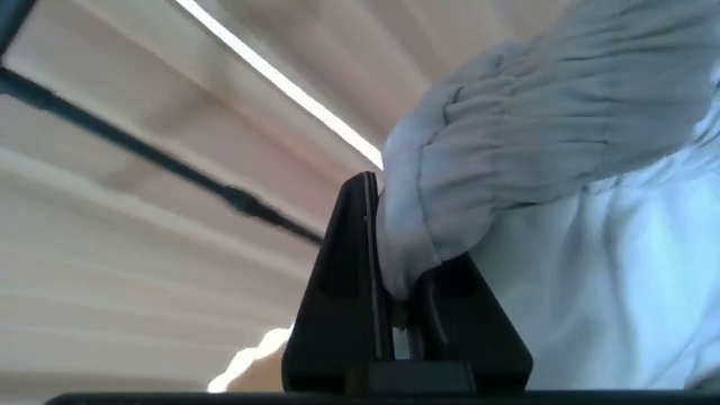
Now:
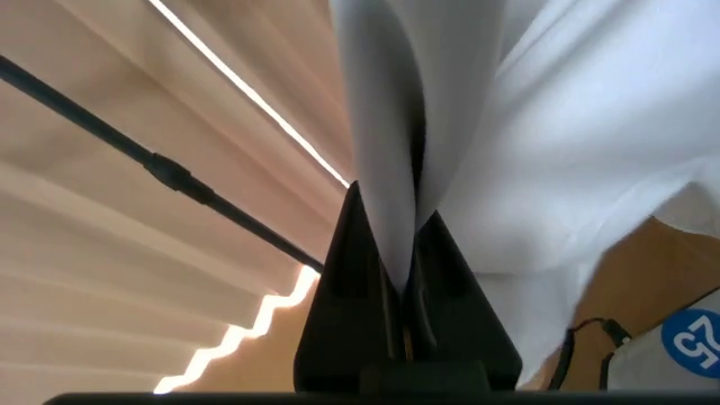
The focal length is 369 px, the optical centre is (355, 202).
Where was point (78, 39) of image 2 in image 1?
[154, 73]
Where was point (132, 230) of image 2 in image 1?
[208, 234]
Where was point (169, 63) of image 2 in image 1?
[233, 84]
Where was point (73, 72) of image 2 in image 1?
[152, 103]
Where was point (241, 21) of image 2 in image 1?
[297, 37]
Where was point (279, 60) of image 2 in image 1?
[335, 69]
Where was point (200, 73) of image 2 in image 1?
[261, 90]
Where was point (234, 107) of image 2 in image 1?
[294, 118]
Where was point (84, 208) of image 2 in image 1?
[168, 218]
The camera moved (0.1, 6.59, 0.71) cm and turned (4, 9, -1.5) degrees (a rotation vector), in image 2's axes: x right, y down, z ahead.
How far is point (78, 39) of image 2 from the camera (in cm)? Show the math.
In image 1: (154, 73)
Lens distortion: small
Corrected for the turn = (154, 73) rotated by (-4, -9, 1.5) degrees = (81, 83)
Shift in y = 83 − 39 = 44 px
Pixels from centre = 83 − 202 = -119 px
Depth = (focal length × move down − pixels from centre × move ahead) ÷ shift = (369 × 6.59 − (-119) × 0.71) ÷ 44 = (2431.71 − (-84.49)) ÷ 44 = 2516.2 ÷ 44 = 57.2 cm
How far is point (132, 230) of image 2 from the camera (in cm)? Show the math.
In image 1: (208, 234)
Lens distortion: small
Corrected for the turn = (208, 234) rotated by (-4, -9, 1.5) degrees = (133, 259)
Shift in y = 259 − 230 = 29 px
Pixels from centre = 259 − 202 = 57 px
Depth = (focal length × move down − pixels from centre × move ahead) ÷ shift = (369 × 6.59 − 57 × 0.71) ÷ 29 = (2431.71 − 40.47) ÷ 29 = 2391.24 ÷ 29 = 82.5 cm
